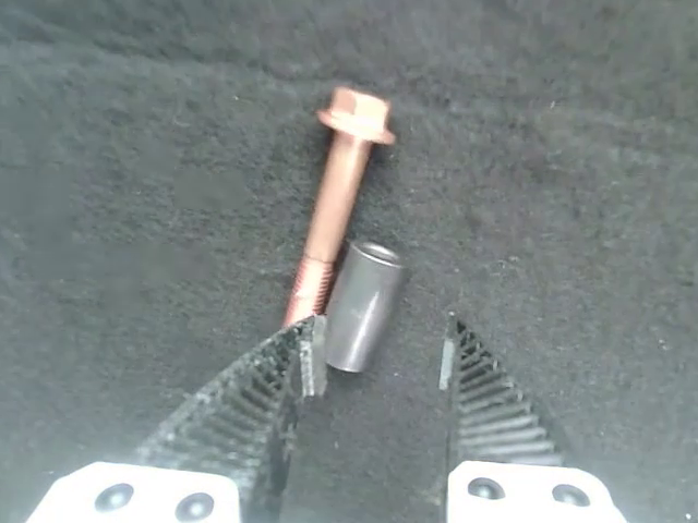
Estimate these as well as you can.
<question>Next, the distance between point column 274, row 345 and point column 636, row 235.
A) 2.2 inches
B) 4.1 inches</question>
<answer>B</answer>
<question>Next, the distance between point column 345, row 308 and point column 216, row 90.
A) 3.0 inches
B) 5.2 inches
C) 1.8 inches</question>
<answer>A</answer>
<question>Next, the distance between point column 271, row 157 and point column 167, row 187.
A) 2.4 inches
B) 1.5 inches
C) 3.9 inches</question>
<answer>B</answer>
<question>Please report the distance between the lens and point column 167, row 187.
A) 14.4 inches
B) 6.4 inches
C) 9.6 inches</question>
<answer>B</answer>
